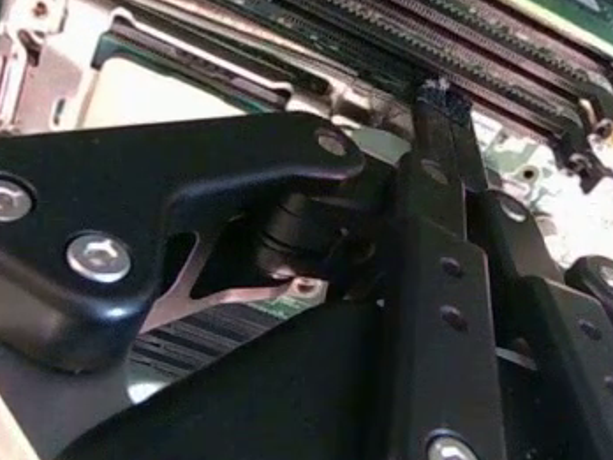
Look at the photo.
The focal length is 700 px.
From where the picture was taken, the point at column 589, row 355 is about 3.3 inches away.
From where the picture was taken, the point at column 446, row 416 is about 2.7 inches away.
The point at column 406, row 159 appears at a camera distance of 4.8 inches.
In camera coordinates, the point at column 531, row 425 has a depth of 3.2 inches.
